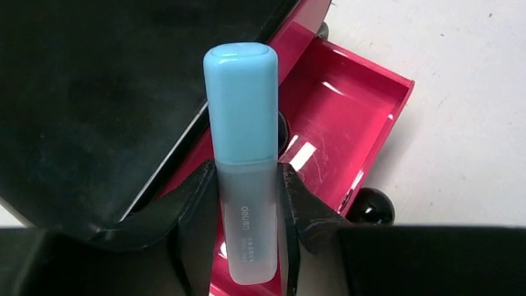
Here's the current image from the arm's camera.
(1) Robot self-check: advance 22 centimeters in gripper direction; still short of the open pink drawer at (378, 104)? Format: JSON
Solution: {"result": false}
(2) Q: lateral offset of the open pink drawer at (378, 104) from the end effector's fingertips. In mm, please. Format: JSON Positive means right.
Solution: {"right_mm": 85}
